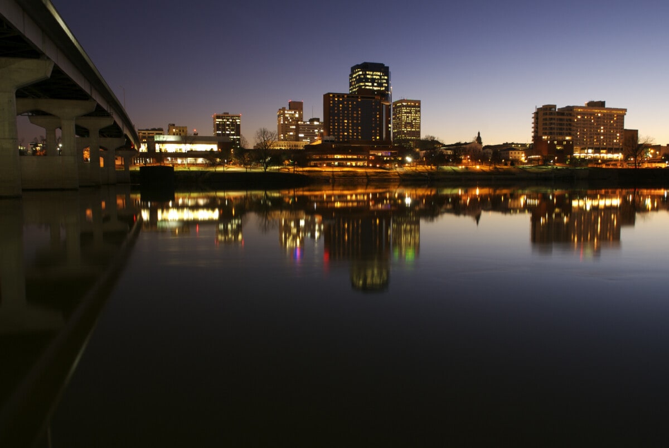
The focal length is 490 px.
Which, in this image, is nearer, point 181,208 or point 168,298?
point 168,298

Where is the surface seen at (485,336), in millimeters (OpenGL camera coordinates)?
(1707, -1275, -5598)

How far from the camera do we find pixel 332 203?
30203 millimetres

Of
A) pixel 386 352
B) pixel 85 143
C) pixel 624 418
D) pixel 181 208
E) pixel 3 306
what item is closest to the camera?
pixel 624 418

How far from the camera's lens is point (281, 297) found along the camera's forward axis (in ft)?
24.5

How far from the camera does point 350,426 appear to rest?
364 cm

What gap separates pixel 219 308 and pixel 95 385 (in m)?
2.59

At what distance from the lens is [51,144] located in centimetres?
4781

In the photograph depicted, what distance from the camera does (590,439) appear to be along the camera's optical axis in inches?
137

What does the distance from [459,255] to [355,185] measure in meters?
56.0

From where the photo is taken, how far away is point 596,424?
12.0ft

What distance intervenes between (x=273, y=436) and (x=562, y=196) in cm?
4155

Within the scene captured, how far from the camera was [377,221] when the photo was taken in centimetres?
1895

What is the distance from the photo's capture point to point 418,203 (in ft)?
101

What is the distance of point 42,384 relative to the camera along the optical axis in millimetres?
4305

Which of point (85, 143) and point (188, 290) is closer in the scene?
point (188, 290)

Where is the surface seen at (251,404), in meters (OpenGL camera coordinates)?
(-0.66, -1.44, -3.94)

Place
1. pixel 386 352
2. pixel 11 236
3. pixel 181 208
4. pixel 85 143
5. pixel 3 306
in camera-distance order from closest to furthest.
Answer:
pixel 386 352
pixel 3 306
pixel 11 236
pixel 181 208
pixel 85 143

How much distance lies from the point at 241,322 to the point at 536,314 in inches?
151

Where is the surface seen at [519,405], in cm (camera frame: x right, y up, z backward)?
(148, -145, -396)

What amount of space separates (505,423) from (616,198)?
39726 mm

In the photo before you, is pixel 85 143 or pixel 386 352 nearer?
pixel 386 352

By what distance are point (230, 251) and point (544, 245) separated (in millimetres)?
8258
